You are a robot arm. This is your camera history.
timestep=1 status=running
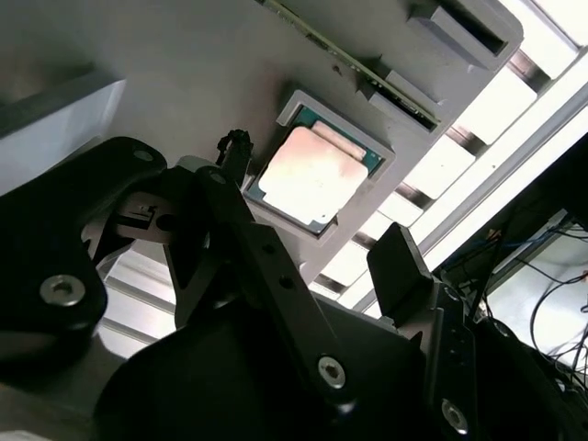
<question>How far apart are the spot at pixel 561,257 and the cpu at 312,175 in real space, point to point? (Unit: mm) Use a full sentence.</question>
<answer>Taking depth into account, the spot at pixel 561,257 and the cpu at 312,175 are 1263 millimetres apart.</answer>
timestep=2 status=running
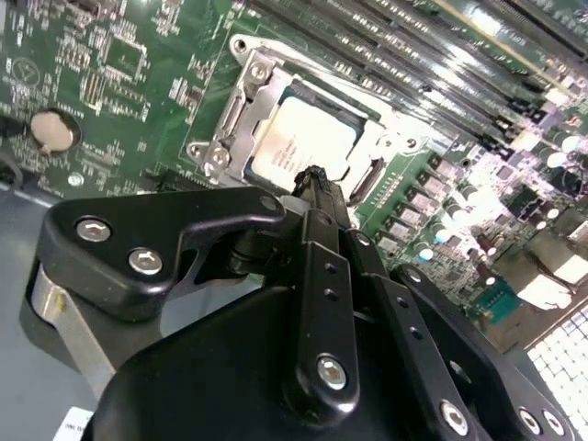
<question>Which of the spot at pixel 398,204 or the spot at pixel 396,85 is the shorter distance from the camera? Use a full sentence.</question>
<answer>For the spot at pixel 398,204 versus the spot at pixel 396,85, closer to the camera is the spot at pixel 396,85.</answer>
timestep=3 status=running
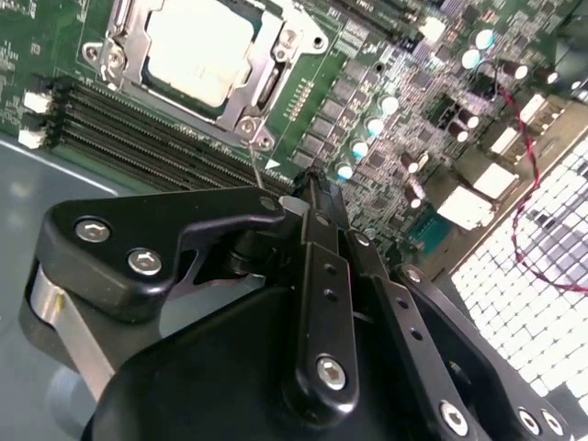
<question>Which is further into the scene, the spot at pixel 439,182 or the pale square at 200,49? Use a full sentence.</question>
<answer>Depth comparison of the spot at pixel 439,182 and the pale square at 200,49: the farther is the spot at pixel 439,182.</answer>
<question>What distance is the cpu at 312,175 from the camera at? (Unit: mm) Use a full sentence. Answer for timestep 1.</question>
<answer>From the look of it, the cpu at 312,175 is 175 millimetres from the camera.</answer>
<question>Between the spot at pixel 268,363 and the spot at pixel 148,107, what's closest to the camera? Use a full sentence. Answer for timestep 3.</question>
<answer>In the comparison between the spot at pixel 268,363 and the spot at pixel 148,107, the closer to the camera is the spot at pixel 268,363.</answer>
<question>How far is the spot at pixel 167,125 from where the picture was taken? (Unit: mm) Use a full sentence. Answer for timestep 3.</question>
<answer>Relative to the camera, the spot at pixel 167,125 sits at a depth of 193 millimetres.</answer>
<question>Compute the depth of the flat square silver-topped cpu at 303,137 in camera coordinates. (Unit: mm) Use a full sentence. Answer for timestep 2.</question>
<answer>The distance from the camera to the flat square silver-topped cpu at 303,137 is 175 millimetres.</answer>
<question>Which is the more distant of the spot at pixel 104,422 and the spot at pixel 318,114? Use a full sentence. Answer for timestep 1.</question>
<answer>Between the spot at pixel 104,422 and the spot at pixel 318,114, the object deeper in the scene is the spot at pixel 318,114.</answer>
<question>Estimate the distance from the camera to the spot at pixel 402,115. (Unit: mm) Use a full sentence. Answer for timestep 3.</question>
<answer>The camera is separated from the spot at pixel 402,115 by 190 millimetres.</answer>
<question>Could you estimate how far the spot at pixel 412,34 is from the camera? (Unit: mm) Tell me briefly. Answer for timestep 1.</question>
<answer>The spot at pixel 412,34 sits 156 millimetres from the camera.</answer>
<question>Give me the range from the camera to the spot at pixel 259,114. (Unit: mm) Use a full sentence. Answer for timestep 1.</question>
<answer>Relative to the camera, the spot at pixel 259,114 sits at a depth of 175 millimetres.</answer>
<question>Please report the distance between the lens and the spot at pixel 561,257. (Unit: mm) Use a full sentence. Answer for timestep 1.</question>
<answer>Seen from the camera, the spot at pixel 561,257 lies at a depth of 1119 millimetres.</answer>
